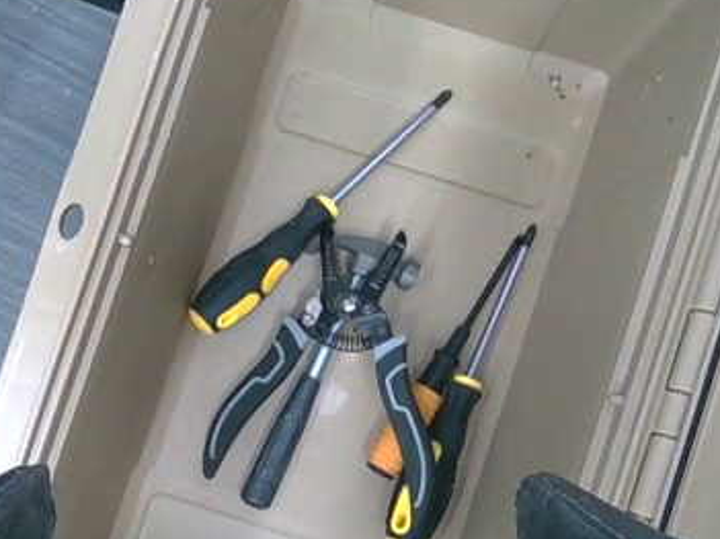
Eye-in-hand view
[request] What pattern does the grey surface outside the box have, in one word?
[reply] Streaked
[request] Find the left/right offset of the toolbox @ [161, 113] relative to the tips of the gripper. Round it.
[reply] 5 cm left
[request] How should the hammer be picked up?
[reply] Move the plier-like tool lying on top of it first, then grasp the hammer by its dark handle.
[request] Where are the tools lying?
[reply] They are lying on the bottom of an open tan plastic box.
